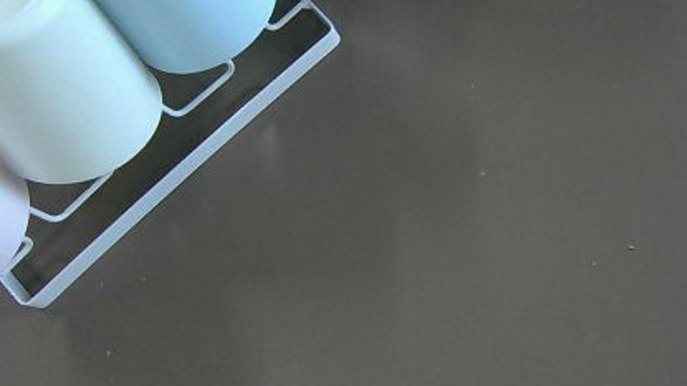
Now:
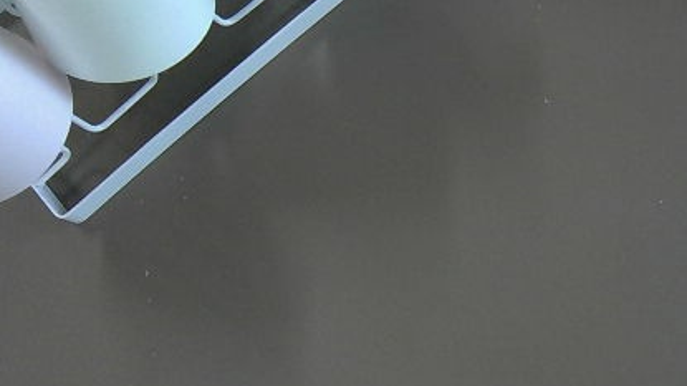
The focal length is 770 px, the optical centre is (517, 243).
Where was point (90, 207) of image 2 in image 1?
[52, 293]
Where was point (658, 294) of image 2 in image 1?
[594, 351]
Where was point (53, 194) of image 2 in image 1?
[18, 282]
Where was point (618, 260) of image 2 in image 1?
[556, 321]
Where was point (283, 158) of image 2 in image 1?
[237, 237]
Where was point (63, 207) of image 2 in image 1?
[28, 294]
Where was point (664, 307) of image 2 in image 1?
[601, 364]
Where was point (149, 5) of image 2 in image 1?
[96, 114]
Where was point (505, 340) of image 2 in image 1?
out of view
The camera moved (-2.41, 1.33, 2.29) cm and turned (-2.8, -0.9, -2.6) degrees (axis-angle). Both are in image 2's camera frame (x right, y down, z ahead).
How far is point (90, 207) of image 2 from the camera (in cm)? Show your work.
Match in image 1: (52, 293)
Lens distortion: small
Corrected for the turn = (52, 293) rotated by (2.8, 0.9, 2.6) degrees = (68, 234)
Shift in y = 234 − 207 = 27 px
Pixels from centre = 234 − 243 = -9 px
Depth = (focal length × move down − pixels from centre × move ahead) ÷ shift = (770 × 1.33 − (-9) × 2.29) ÷ 27 = (1024.1 − (-20.61)) ÷ 27 = 1044.71 ÷ 27 = 38.7 cm
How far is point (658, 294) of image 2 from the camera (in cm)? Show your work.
Match in image 1: (594, 351)
Lens distortion: small
Corrected for the turn = (594, 351) rotated by (2.8, 0.9, 2.6) degrees = (602, 317)
Shift in x = 602 − 658 = -56 px
Pixels from centre = 602 − 517 = 85 px
Depth = (focal length × move right − pixels from centre × move ahead) ÷ shift = (770 × (-2.41) − 85 × 2.29) ÷ (-56) = (-1855.7 − 194.65) ÷ (-56) = -2050.35 ÷ (-56) = 36.6 cm
